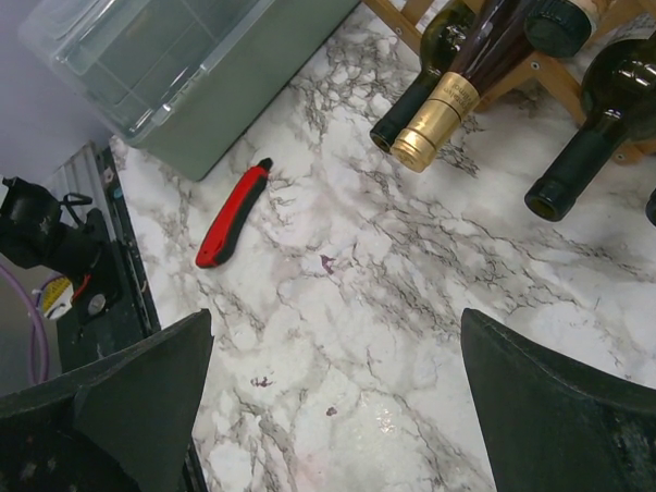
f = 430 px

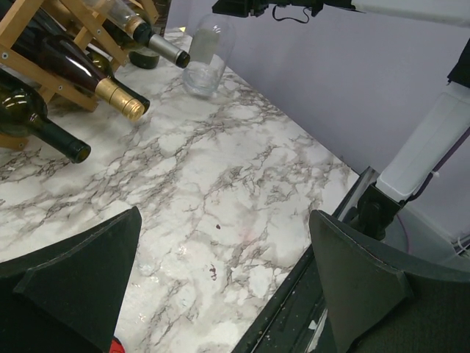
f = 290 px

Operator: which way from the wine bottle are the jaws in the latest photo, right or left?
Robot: Right.
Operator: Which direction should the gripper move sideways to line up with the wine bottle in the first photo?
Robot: Right.
